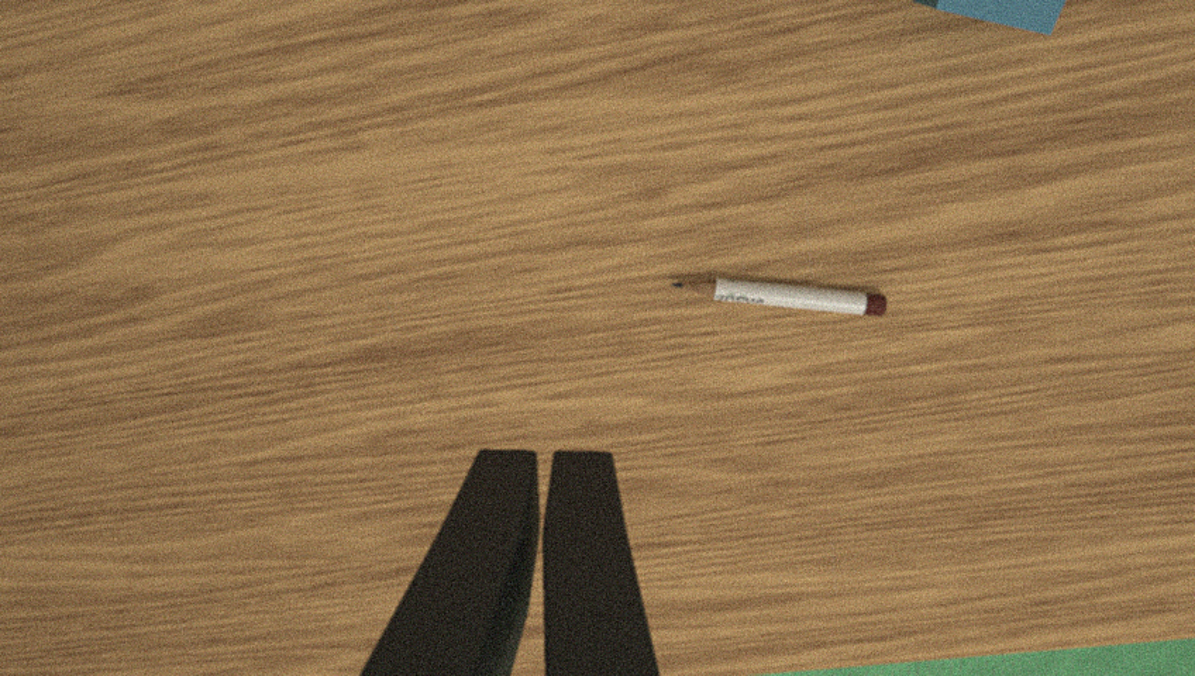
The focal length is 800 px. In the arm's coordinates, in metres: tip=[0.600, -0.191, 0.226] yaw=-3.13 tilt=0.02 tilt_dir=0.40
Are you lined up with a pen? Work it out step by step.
Pen: pixel (789, 296)
Where the gripper would land: (615, 98)
Error right in the image ~ 0.083 m
Error up in the image ~ -0.088 m
Image right, in the arm's axes = (cos(yaw), sin(yaw)) = (cos(-3.13), sin(-3.13)) = (-1.000, -0.012)
Image up, in the arm's axes = (-sin(yaw), cos(yaw)) = (0.012, -1.000)
Move = error right * image right + error up * image up = 0.083 * (-1.000, -0.012) + (-0.088) * (0.012, -1.000) = (-0.084, 0.087) m
New position = tip + move = (0.600, -0.191) + (-0.084, 0.087) = (0.516, -0.104) m
Length of the move = sqrt((-0.084)**2 + 0.087**2) = 0.121 m
Lined up (within 0.02 m)? 0.121 >= 0.02, so no
